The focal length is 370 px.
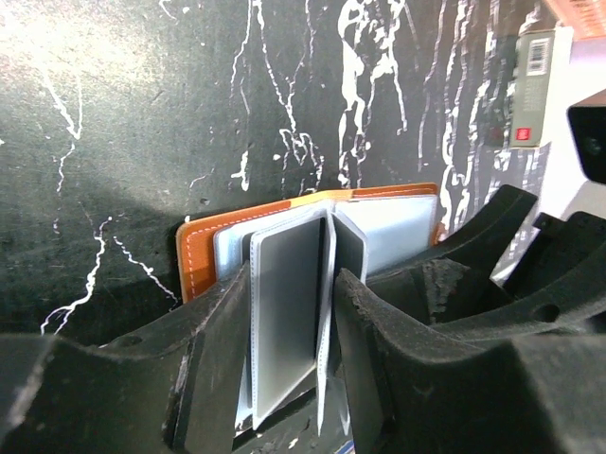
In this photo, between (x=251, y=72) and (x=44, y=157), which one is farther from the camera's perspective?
(x=251, y=72)

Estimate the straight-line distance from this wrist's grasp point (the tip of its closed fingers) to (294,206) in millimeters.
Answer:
35

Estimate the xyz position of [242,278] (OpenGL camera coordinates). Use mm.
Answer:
(-19, -17, -129)

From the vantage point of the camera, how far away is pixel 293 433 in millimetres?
225

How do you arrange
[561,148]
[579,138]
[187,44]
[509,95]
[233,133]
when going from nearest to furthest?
[187,44] → [233,133] → [579,138] → [509,95] → [561,148]

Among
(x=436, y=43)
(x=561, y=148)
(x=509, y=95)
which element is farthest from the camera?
(x=561, y=148)

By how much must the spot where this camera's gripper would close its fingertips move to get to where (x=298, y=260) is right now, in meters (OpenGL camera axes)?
(0.003, 0.005, -0.019)

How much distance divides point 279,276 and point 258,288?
12 mm

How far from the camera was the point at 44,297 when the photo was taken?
110mm

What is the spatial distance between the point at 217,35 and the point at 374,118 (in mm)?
109

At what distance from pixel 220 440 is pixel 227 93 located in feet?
0.381

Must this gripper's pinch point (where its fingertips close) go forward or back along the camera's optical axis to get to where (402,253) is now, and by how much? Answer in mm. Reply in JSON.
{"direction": "forward", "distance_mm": 61}

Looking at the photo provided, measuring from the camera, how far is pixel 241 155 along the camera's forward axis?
0.152 metres

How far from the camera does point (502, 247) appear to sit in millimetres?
195

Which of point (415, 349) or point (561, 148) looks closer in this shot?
point (415, 349)

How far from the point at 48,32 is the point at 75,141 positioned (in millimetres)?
29

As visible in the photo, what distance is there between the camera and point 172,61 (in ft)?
0.406

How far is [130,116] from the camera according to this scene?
4.63 inches

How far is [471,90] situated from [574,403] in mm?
329

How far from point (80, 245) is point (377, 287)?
141 mm

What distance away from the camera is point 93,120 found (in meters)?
0.110

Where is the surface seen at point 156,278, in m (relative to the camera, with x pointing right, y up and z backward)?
(-0.051, -0.018, -0.136)

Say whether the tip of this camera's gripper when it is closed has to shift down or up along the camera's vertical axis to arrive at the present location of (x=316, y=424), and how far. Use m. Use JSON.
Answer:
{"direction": "down", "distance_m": 0.109}

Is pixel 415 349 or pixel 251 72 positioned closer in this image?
pixel 415 349

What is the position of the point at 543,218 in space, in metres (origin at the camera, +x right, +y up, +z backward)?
(0.128, 0.006, -0.191)

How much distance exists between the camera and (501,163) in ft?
1.329

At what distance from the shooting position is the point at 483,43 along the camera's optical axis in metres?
0.306
